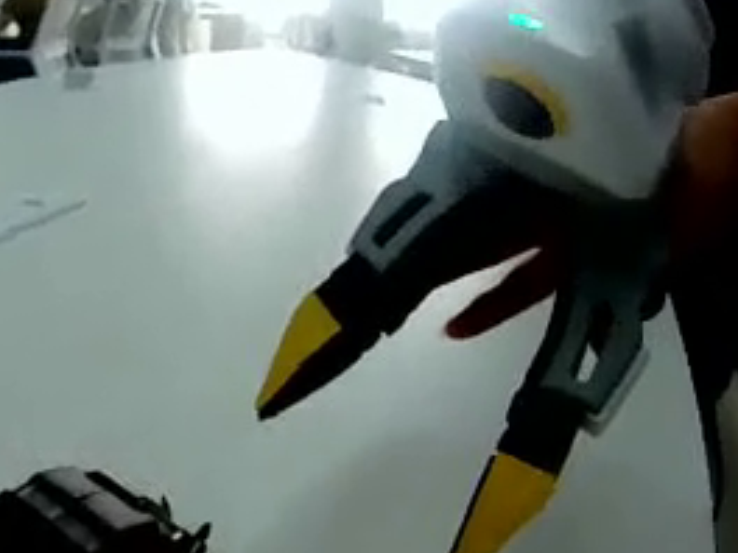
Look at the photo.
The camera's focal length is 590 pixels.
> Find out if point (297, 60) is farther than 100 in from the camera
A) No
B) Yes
A
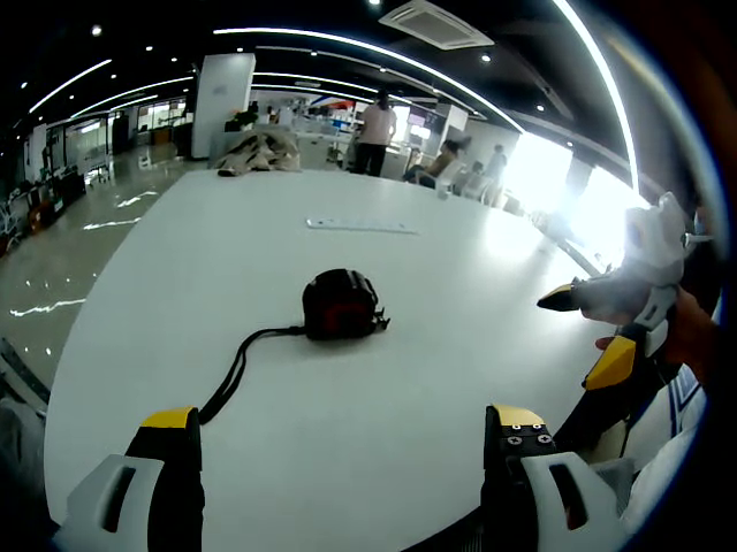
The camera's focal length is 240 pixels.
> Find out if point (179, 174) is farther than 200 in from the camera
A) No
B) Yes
A
